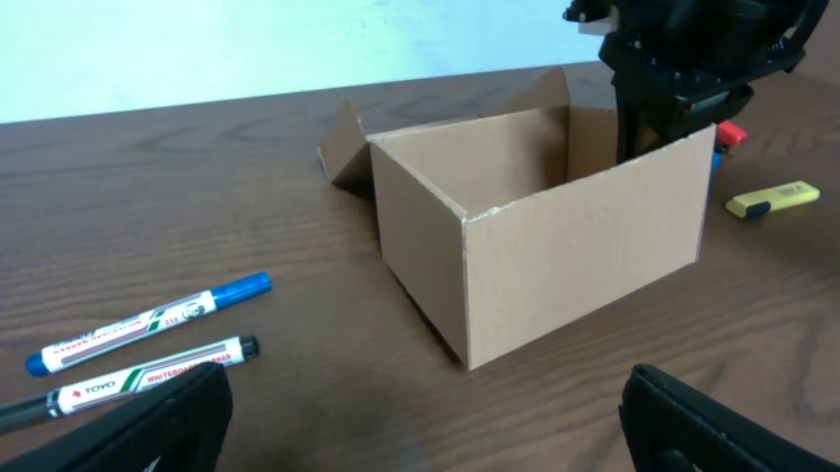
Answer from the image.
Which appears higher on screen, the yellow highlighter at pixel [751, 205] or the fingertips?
the yellow highlighter at pixel [751, 205]
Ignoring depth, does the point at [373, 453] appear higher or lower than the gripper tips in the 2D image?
lower
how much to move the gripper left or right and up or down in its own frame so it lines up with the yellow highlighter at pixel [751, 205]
0.316 metres to the right, then 0.079 metres down
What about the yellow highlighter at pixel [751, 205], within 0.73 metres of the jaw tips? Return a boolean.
true
